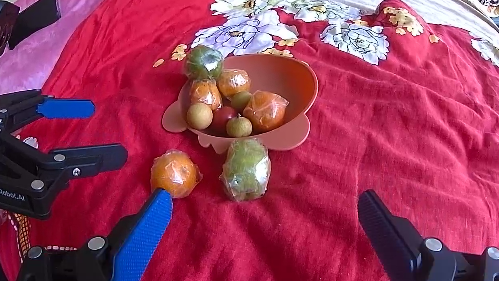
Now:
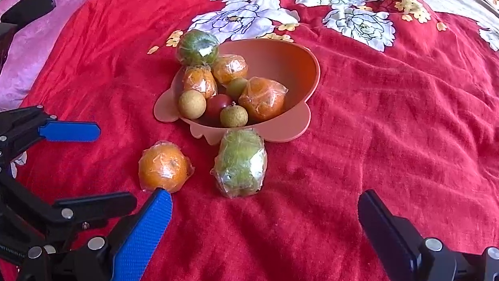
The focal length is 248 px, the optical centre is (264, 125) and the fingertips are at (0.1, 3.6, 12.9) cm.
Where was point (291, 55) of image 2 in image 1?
[291, 70]
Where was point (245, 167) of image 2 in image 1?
[251, 173]
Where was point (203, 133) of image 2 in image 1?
[210, 142]
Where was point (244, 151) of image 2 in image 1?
[249, 159]
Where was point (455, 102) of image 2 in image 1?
[445, 112]
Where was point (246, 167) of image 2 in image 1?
[252, 173]
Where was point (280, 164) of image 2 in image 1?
[282, 170]
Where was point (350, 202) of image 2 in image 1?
[347, 204]
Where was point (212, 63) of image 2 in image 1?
[217, 77]
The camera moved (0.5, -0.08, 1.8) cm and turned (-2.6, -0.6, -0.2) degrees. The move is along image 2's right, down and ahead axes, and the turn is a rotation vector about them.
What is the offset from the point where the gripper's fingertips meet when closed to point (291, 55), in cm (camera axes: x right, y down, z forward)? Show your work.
Same point in image 1: (291, 70)
Lens distortion: small
With the camera's turn undone = (291, 70) rotated by (2.6, 0.6, 0.2) degrees = (294, 58)
Shift in x = 294 − 291 = 3 px, too small to triangulate
Estimated depth ≈ 25.5 cm
Right of the camera ≈ 2.9 cm
Down from the camera ≈ -7.4 cm
From the fingertips = (right, down, depth) − fingertips = (2.9, -7.4, 25.5) − (0.1, 3.6, 12.9) = (2.8, -11.0, 12.6) cm
If I closed now, would that point be between the fingertips? no
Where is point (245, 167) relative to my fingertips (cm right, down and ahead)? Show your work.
Same point in image 1: (251, 173)
Lens distortion: small
With the camera's turn undone = (251, 173) rotated by (2.6, 0.6, 0.2) degrees = (254, 161)
Shift in x = 254 − 245 = 9 px, too small to triangulate
Estimated depth ≈ 16.9 cm
Right of the camera = (x − centre x) × depth ÷ focal length = (245 − 264) × 16.9 ÷ 248 = -1.3 cm
Down from the camera = (y − centre y) × depth ÷ focal length = (167 − 125) × 16.9 ÷ 248 = 2.9 cm
From the fingertips = (right, down, depth) − fingertips = (-1.3, 2.9, 16.9) − (0.1, 3.6, 12.9) = (-1.4, -0.7, 4.0) cm
If I closed now, would that point be between the fingertips? no
